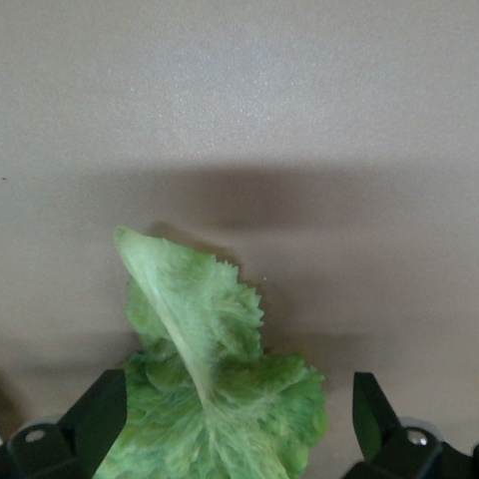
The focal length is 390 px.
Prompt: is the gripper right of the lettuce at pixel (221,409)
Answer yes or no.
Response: yes

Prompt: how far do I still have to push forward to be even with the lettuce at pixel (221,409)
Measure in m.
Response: 0.009 m

